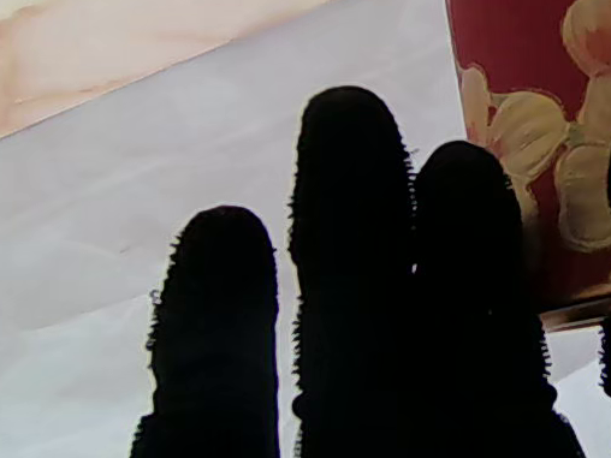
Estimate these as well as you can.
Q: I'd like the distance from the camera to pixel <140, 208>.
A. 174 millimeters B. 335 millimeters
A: B. 335 millimeters
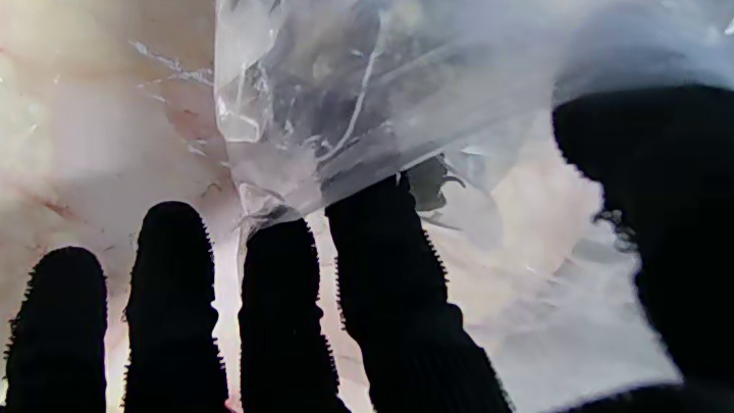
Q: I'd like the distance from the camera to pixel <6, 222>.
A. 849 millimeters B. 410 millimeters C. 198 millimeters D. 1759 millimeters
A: C. 198 millimeters
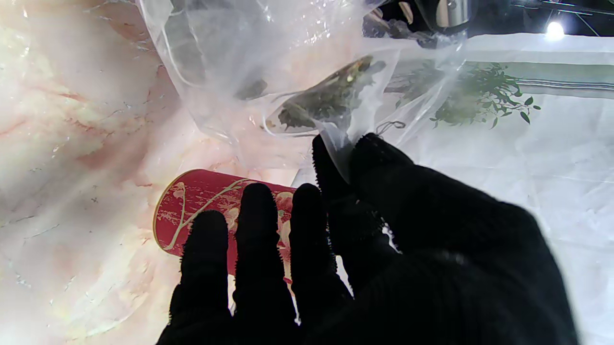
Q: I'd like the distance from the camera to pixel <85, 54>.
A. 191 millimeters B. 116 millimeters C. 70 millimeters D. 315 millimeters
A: A. 191 millimeters
